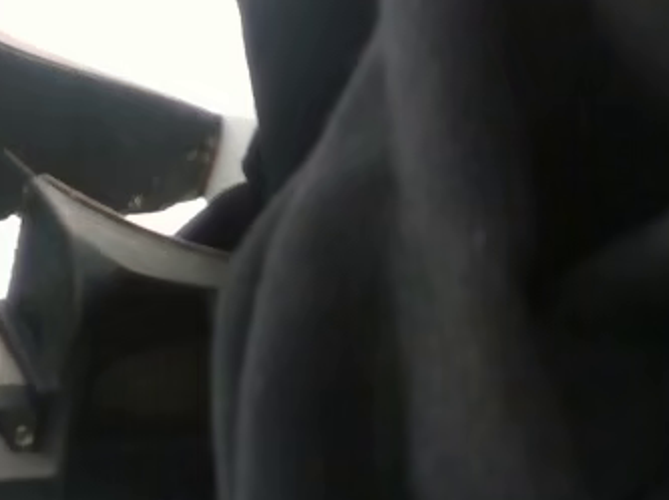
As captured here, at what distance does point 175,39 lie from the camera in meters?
0.285

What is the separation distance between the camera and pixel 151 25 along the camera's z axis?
0.294 metres

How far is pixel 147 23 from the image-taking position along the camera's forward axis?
0.296 m

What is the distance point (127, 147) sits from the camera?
26.2 centimetres

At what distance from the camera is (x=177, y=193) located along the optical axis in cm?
27.3

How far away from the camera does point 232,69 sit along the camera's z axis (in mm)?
267
